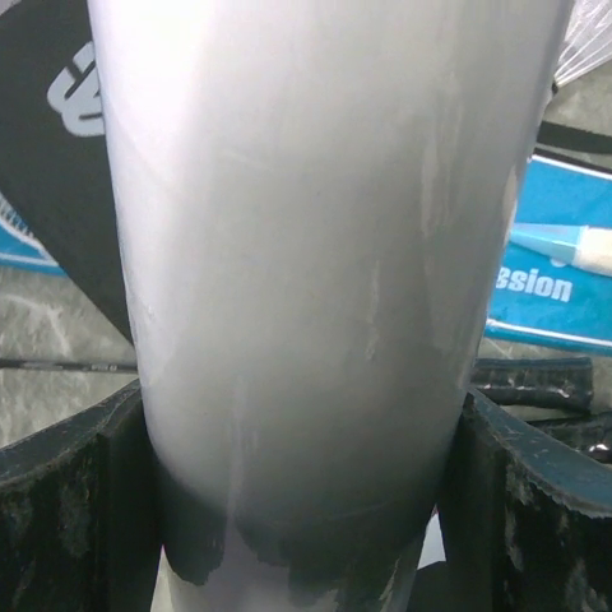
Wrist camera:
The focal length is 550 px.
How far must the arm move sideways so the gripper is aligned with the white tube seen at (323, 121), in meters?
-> 0.005m to the right
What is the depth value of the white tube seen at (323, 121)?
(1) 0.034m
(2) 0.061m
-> 2
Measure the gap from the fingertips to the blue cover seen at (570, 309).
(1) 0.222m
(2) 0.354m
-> 1
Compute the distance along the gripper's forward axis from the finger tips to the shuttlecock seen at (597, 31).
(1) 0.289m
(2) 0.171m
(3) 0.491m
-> 1
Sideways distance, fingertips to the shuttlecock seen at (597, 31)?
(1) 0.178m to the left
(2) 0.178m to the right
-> 2
